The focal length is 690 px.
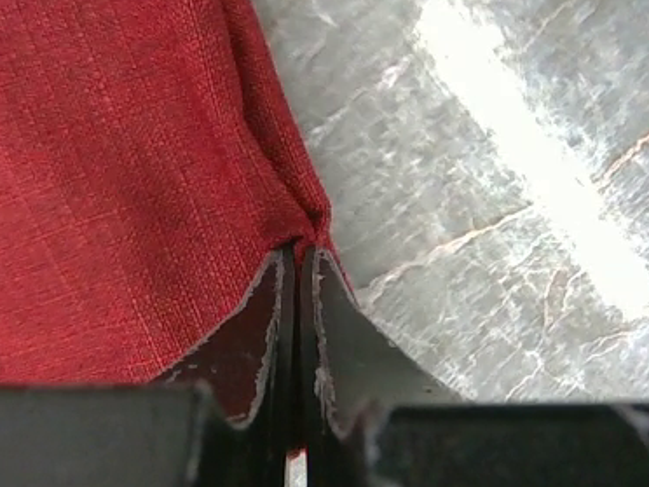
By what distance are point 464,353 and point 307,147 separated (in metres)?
0.064

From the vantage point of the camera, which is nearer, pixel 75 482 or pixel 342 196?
pixel 75 482

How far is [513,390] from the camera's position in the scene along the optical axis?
17.4 centimetres

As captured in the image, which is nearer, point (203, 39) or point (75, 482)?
point (75, 482)

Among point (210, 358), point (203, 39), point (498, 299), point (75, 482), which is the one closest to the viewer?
point (75, 482)

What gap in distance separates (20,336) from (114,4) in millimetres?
81

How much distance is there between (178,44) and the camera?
14.7 centimetres

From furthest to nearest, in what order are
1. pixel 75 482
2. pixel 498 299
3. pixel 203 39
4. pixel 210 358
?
pixel 498 299 > pixel 203 39 > pixel 210 358 > pixel 75 482

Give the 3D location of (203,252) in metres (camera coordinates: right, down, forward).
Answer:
(-0.028, 0.002, 0.158)

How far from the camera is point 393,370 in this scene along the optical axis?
0.088 meters

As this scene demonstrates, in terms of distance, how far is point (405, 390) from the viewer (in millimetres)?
82

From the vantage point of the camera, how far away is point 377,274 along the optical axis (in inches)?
6.54

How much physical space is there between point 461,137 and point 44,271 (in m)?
0.102

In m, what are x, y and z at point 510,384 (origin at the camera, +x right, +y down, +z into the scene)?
(0.046, 0.035, 0.173)

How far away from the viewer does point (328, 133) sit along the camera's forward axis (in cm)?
15.7

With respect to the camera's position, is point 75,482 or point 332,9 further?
point 332,9

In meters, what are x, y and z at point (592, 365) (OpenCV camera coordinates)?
(0.066, 0.030, 0.172)

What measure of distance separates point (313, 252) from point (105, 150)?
0.053m

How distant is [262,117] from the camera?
0.152 metres

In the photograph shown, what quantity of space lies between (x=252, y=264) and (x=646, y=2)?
0.106m

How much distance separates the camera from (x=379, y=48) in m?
0.152

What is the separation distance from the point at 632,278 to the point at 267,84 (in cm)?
9.8

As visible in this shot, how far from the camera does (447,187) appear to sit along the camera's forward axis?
0.160m
